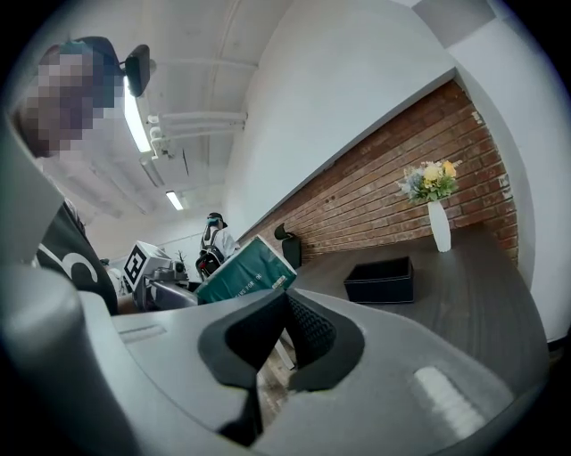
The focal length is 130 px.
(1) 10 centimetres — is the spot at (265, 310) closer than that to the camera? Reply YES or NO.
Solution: YES
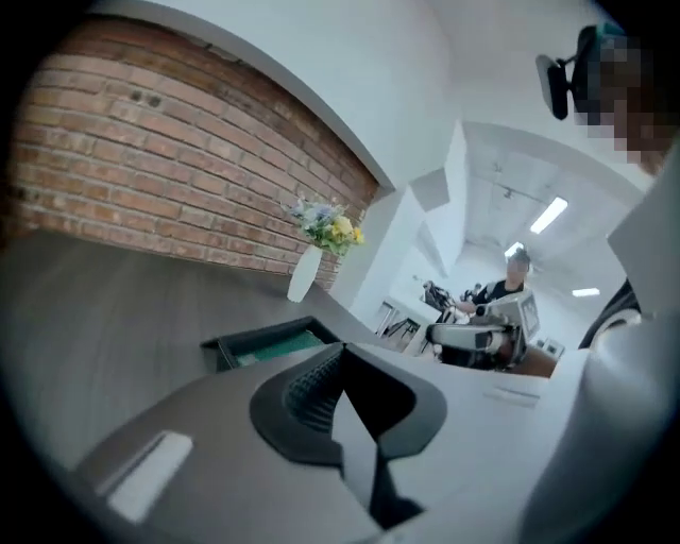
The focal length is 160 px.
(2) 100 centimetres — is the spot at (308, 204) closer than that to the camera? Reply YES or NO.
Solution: YES
